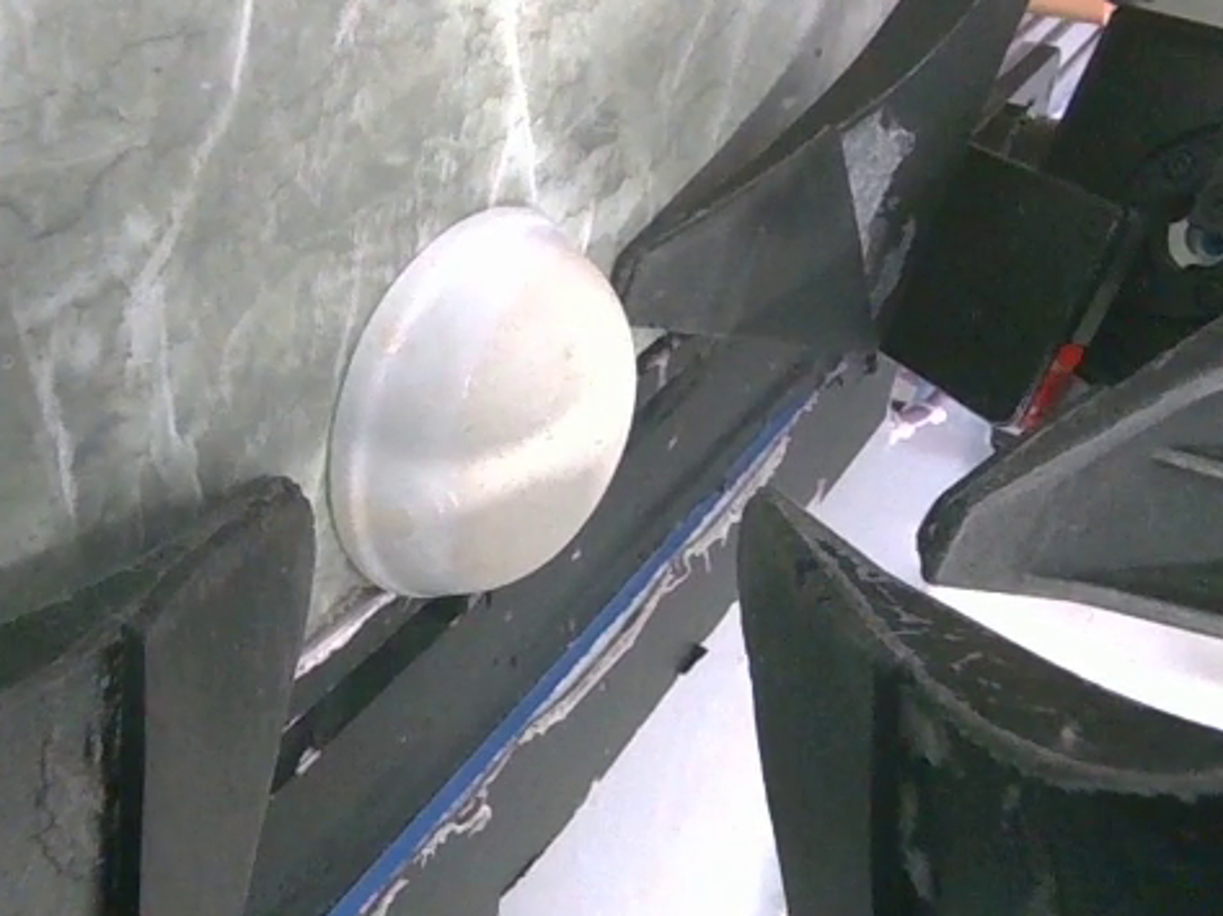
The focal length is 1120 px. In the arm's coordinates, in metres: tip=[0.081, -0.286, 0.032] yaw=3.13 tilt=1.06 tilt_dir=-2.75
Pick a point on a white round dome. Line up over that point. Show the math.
White round dome: pixel (487, 397)
Spot straight below the gripper: (439, 472)
Error right in the picture: about 0.009 m
Error up in the picture: about 0.008 m
Picture right, in the arm's axes = (cos(yaw), sin(yaw)) = (cos(3.13), sin(3.13)) = (-1.000, 0.012)
Picture up, in the arm's axes = (-sin(yaw), cos(yaw)) = (-0.012, -1.000)
Move = error right * picture right + error up * picture up = 0.009 * (-1.000, 0.012) + 0.008 * (-0.012, -1.000) = (-0.009, -0.008) m
New position = tip + move = (0.081, -0.286) + (-0.009, -0.008) = (0.072, -0.294) m
Length of the move = sqrt((-0.009)^2 + (-0.008)^2) = 0.012 m
Lined up to begin with (within 0.02 m)? 0.012 < 0.02, so yes
